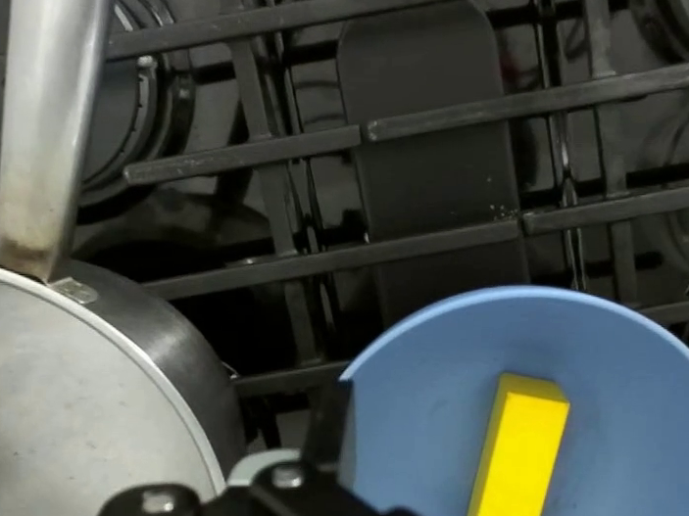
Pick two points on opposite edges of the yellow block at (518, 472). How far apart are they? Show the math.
True size ~ 3.0 cm
Edges: (480, 463), (550, 480)
Size in the image = sqrt((550 - 480)**2 + (480 - 463)**2) = 72 px
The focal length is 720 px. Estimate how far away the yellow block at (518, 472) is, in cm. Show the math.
Depth = focal length * true size / size in the image = 720 * 3.0 / 72 = 30.0 cm
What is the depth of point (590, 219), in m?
0.310
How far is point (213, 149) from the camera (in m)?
0.314
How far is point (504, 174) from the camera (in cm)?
31.2
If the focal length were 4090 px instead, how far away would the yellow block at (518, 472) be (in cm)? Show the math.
Depth = focal length * true size / size in the image = 4090 * 3.0 / 72 = 170.4 cm
